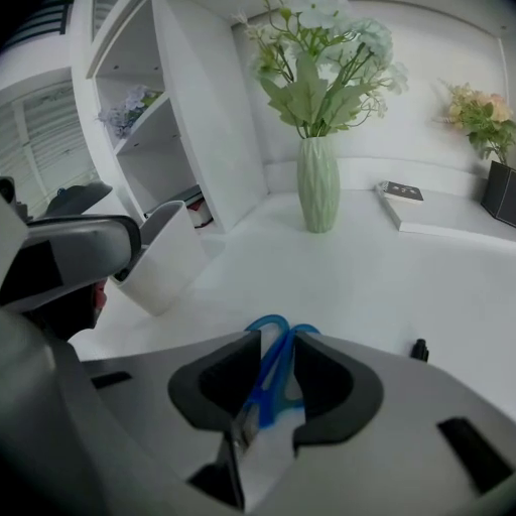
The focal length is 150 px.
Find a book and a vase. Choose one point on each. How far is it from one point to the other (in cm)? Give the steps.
Book: pixel (390, 190), depth ≈ 25.4 cm
Vase: pixel (318, 177), depth ≈ 16.4 cm
Offset across the image ≈ 18.3 cm
Depth offset = 25.4 - 16.4 = 9.0 cm
Straight-line distance = √(offset across the image² + depth offset²) = √(18.3² + 9.0²) = 20.4 cm
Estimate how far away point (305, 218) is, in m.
0.218
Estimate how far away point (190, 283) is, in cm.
18.7
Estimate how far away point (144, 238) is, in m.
0.185
